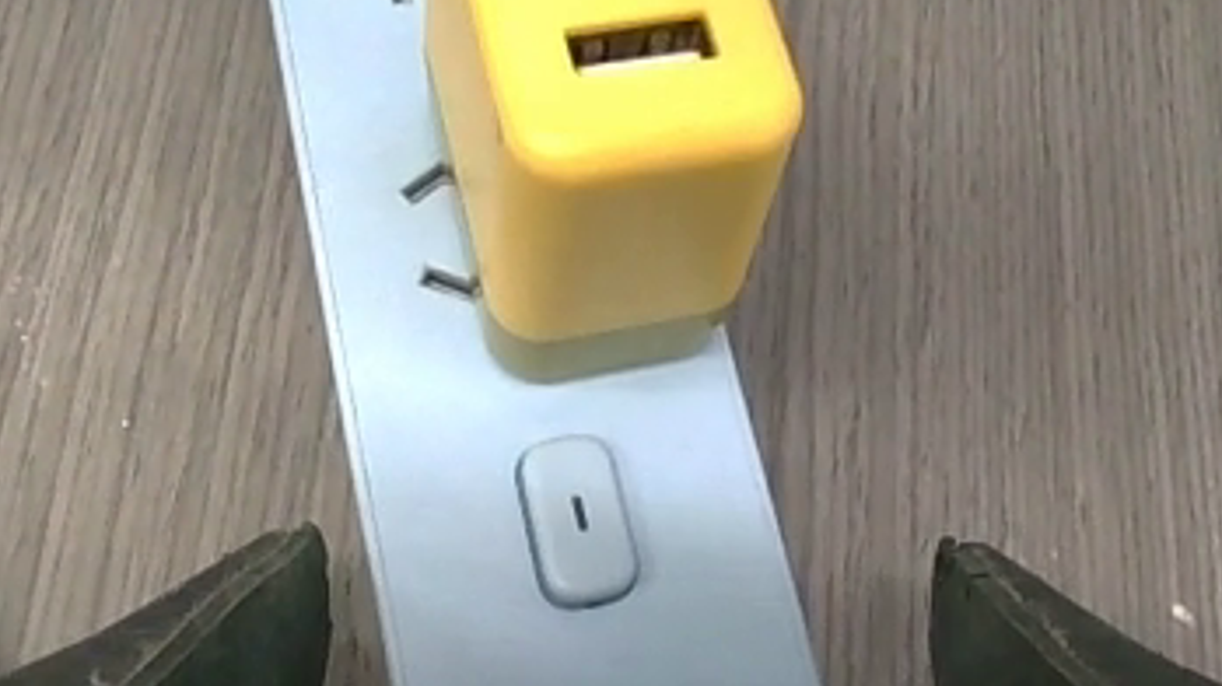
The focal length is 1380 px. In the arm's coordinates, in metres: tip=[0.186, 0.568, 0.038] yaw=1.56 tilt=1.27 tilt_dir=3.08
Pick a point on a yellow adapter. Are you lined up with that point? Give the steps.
Yellow adapter: pixel (618, 89)
Spot straight below the gripper: (616, 576)
Error right in the image ≈ -0.008 m
Error up in the image ≈ 0.026 m
Image right, in the arm's axes = (cos(yaw), sin(yaw)) = (cos(1.56), sin(1.56)) = (0.011, 1.000)
Image up, in the arm's axes = (-sin(yaw), cos(yaw)) = (-1.000, 0.011)
Move = error right · image right + error up · image up = -0.008 · (0.011, 1.000) + 0.026 · (-1.000, 0.011) = (-0.026, -0.008) m
Goal = tip + move = (0.186, 0.568) + (-0.026, -0.008) = (0.160, 0.560) m
Distance to move = √((-0.026)² + (-0.008)²) = 0.027 m
Lined up (within 0.02 m)? 0.027 ≥ 0.02, so no
